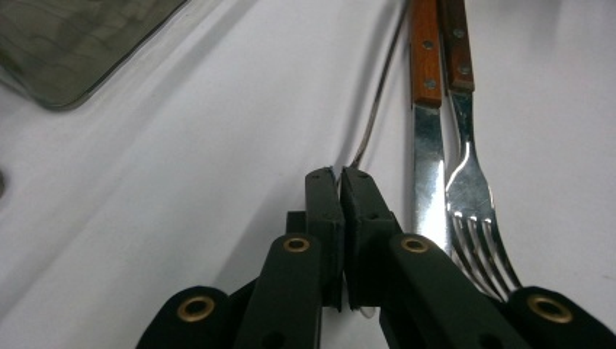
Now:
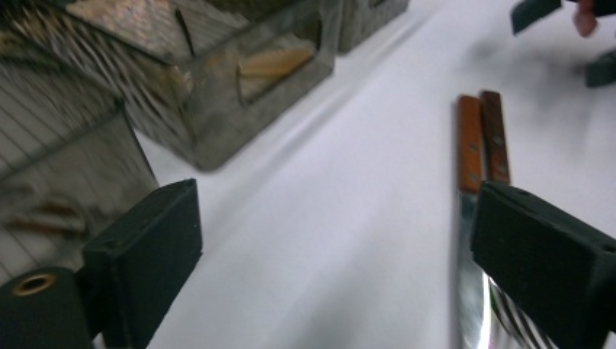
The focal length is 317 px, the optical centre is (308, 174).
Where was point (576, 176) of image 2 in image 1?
[544, 74]
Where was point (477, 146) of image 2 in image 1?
[434, 42]
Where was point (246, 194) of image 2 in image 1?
[124, 135]
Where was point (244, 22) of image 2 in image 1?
out of view
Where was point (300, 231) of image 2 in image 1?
[205, 180]
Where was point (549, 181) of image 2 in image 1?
[516, 82]
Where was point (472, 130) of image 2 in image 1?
[428, 21]
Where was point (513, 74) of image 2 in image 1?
out of view
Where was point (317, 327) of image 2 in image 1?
hidden
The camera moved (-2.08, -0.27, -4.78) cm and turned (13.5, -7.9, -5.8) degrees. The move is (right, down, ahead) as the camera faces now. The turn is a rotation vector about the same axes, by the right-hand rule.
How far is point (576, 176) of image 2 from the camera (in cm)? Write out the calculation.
In image 1: (544, 74)
Lens distortion: small
With the camera's turn undone = (544, 74) rotated by (-13.5, 7.9, 5.8) degrees = (615, 173)
Parallax in x = 615 - 576 = 39 px
Pixels from centre = 615 - 308 = 307 px
Depth = (focal length * move right - pixels from centre * move ahead) / parallax = (317 * (-2.08) - 307 * (-4.78)) / 39 = (-659.36 - (-1467.46)) / 39 = 808.1 / 39 = 20.7 cm
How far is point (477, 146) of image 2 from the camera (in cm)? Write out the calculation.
In image 1: (434, 42)
Lens distortion: small
With the camera's turn undone = (434, 42) rotated by (-13.5, 7.9, 5.8) degrees = (487, 133)
Parallax in y = 133 - 146 = -13 px
Pixels from centre = 133 - 174 = -41 px
Depth = (focal length * move down - pixels from centre * move ahead) / parallax = (317 * (-0.27) - (-41) * (-4.78)) / (-13) = (-85.59 - 195.98) / (-13) = -281.57 / (-13) = 21.7 cm
